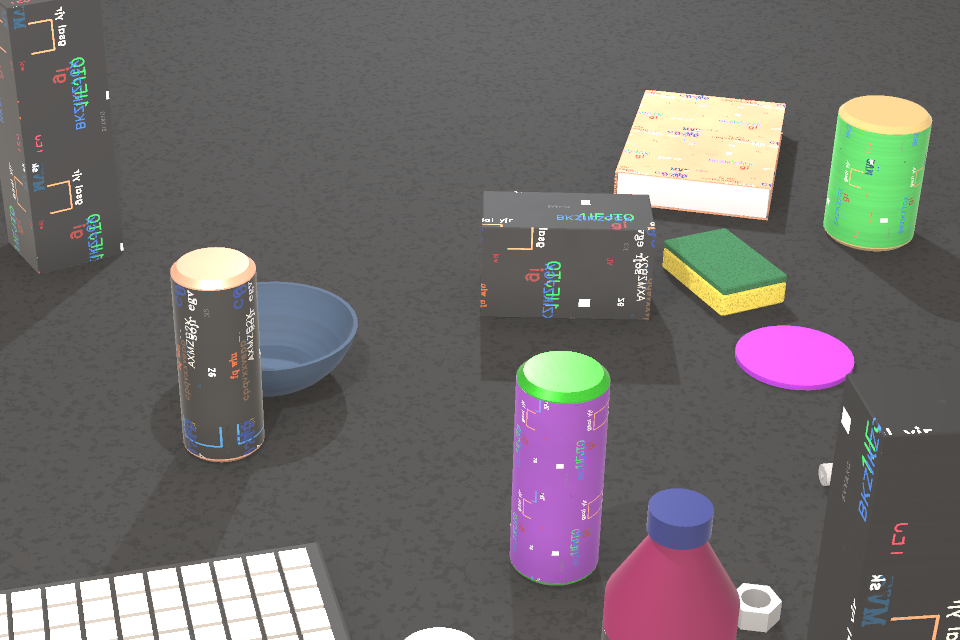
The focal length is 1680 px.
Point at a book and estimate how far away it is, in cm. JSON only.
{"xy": [703, 154], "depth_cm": 146.9}
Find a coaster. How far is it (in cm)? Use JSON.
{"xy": [794, 357], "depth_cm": 121.9}
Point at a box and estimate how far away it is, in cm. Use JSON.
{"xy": [566, 255], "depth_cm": 124.3}
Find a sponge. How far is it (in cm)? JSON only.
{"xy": [724, 271], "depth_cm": 128.9}
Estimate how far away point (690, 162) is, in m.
1.453
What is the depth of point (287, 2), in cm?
188.6
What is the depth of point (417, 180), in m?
1.481
